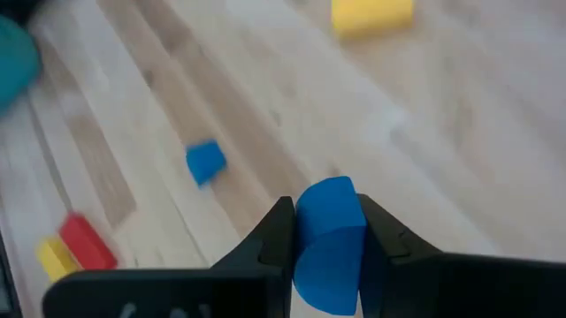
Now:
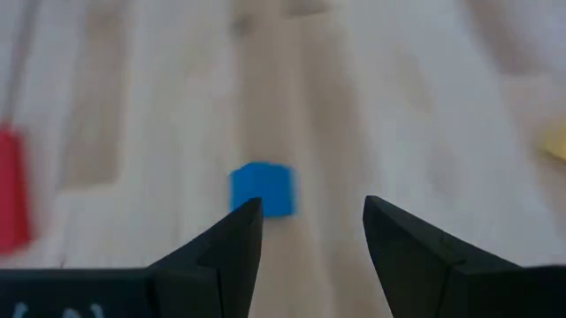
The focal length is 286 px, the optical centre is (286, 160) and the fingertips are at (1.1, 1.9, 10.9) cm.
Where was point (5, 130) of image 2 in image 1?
[73, 216]
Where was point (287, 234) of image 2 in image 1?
[231, 182]
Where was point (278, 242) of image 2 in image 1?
[227, 188]
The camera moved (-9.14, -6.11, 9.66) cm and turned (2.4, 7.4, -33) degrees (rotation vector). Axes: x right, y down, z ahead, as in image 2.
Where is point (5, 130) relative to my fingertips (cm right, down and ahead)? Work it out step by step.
Match in image 1: (73, 216)
Lens distortion: small
Corrected for the turn = (73, 216) rotated by (-2.4, -7.4, 33) degrees = (12, 84)
Parallax in y = 84 - 130 = -46 px
Pixels from centre = 84 - 160 = -76 px
Depth = (focal length * move down - pixels from centre * move ahead) / parallax = (286 * (-6.11) - (-76) * 9.66) / (-46) = (-1747.46 - (-734.16)) / (-46) = -1013.3 / (-46) = 22.0 cm
Right of the camera ~ -21.9 cm
Down from the camera ~ -2.4 cm
Offset = (right, down, depth) - fingertips = (-21.9, -2.4, 22.0) - (1.1, 1.9, 10.9) = (-23.0, -4.3, 11.1) cm
Between the fingers? no
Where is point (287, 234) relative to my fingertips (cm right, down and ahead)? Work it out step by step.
Match in image 1: (231, 182)
Lens distortion: small
Corrected for the turn = (231, 182) rotated by (-2.4, -7.4, 33) degrees = (187, 149)
Parallax in x = 187 - 287 = -100 px
Pixels from centre = 187 - 286 = -99 px
Depth = (focal length * move right - pixels from centre * move ahead) / parallax = (286 * (-9.14) - (-99) * 9.66) / (-100) = (-2614.04 - (-956.34)) / (-100) = -1657.7 / (-100) = 16.6 cm
Right of the camera = (x - centre x) * depth / focal length = (287 - 286) * 16.6 / 286 = 0.1 cm
Down from the camera = (y - centre y) * depth / focal length = (234 - 160) * 16.6 / 286 = 4.3 cm
Offset = (right, down, depth) - fingertips = (0.1, 4.3, 16.6) - (1.1, 1.9, 10.9) = (-1.0, 2.4, 5.7) cm
Between the fingers? no
